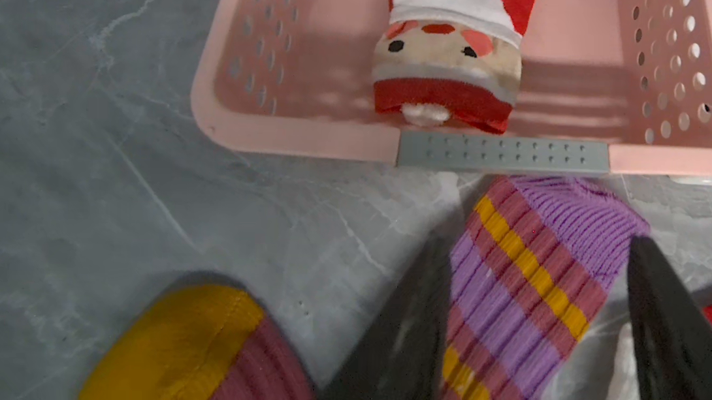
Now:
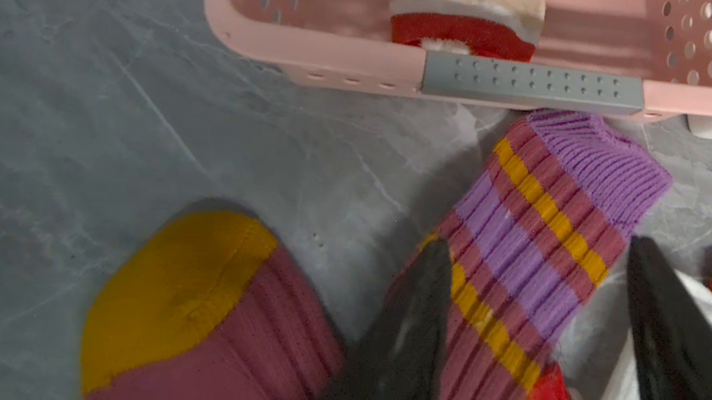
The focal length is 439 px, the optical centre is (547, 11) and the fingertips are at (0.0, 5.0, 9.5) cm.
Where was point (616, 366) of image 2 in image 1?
out of view
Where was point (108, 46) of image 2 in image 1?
[102, 126]
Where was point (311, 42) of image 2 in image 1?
[291, 130]
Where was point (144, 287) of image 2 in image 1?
[134, 367]
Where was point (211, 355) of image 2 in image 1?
out of view
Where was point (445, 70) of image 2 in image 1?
[418, 148]
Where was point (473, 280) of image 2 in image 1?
[455, 342]
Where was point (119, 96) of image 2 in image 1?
[112, 175]
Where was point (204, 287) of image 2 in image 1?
[191, 366]
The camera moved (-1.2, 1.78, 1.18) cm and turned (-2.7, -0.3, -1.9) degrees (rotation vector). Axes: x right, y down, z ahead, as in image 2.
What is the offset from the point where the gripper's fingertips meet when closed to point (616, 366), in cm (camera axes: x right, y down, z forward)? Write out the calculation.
In image 1: out of view, so can't triangulate
Depth by eye ≈ 18.7 cm
Right of the camera ≈ 3.0 cm
Down from the camera ≈ 14.2 cm
From the fingertips = (right, down, depth) − fingertips = (3.0, 14.2, 18.7) − (0.0, 5.0, 9.5) = (3.0, 9.2, 9.2) cm
Between the fingers? no
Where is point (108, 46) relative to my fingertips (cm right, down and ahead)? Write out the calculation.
In image 1: (102, 126)
Lens distortion: small, but non-square pixels can throw off triangulation
Depth by eye ≈ 18.6 cm
Right of the camera = (x − centre x) × depth / focal length = (108 − 547) × 18.6 / 439 = -18.6 cm
Down from the camera = (y − centre y) × depth / focal length = (46 − 11) × 18.6 / 439 = 1.5 cm
From the fingertips = (right, down, depth) − fingertips = (-18.6, 1.5, 18.6) − (0.0, 5.0, 9.5) = (-18.6, -3.5, 9.1) cm
Between the fingers? no
